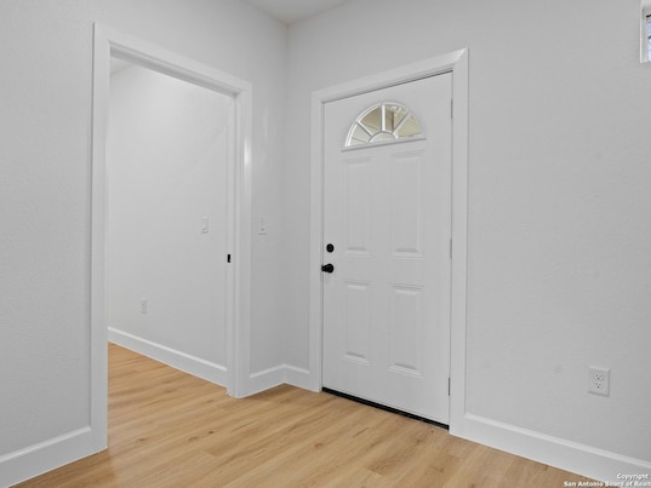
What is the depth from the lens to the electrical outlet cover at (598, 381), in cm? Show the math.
Opposite edges: (598, 367), (598, 395)
True size across the line of sight ≈ 12.9 cm
Size in the image = 395 - 367 = 28 px
Focal length ≈ 430 px
Depth = focal length · true size / size in the image = 430 · 12.9 / 28 = 198.1 cm
